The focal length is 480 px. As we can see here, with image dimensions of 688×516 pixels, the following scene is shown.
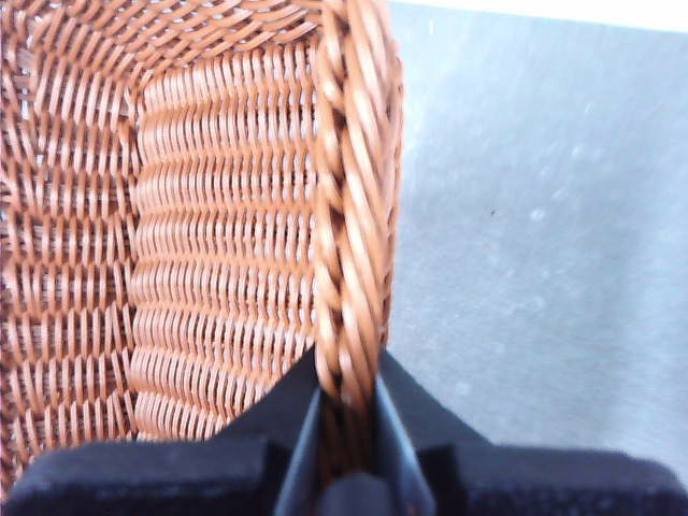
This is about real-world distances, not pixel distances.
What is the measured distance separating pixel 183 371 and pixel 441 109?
42.2 centimetres

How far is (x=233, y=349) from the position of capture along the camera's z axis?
0.200 meters

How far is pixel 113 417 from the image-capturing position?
235mm

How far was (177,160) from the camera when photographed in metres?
0.224

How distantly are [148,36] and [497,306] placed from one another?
0.329 m

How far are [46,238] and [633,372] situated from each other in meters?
0.393

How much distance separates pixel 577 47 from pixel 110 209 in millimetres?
516

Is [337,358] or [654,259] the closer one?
[337,358]

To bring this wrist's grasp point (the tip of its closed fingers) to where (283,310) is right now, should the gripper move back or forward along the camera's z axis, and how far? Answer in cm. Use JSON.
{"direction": "forward", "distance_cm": 5.1}

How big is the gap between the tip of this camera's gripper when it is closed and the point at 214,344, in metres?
0.093

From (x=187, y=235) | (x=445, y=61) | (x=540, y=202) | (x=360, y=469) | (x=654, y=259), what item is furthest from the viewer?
(x=445, y=61)

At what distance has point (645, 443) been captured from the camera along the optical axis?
1.137 feet

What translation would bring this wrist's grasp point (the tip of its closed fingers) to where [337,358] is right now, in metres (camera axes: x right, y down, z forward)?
(-0.003, -0.004, -0.032)

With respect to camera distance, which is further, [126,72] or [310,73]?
[126,72]

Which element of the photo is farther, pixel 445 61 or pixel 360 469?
pixel 445 61

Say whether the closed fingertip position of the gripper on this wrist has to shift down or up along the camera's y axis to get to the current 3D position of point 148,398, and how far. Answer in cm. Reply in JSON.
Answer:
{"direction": "down", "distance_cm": 4.1}

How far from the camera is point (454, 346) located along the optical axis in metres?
0.412

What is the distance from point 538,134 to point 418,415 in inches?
18.35

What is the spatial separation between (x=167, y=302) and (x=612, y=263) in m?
0.359

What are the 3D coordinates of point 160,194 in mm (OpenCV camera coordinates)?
(-91, -30, 230)

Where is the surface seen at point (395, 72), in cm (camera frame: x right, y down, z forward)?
(1.0, -4.2, 11.1)

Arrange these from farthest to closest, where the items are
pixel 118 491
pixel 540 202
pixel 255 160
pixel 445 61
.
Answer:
pixel 445 61 > pixel 540 202 > pixel 255 160 > pixel 118 491

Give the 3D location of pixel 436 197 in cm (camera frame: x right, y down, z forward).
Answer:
(8.5, -5.9, 48.5)

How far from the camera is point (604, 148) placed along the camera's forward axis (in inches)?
18.51

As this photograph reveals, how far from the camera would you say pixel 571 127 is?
1.607 ft

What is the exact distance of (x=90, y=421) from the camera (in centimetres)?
23.1

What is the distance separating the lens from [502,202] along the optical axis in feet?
1.530
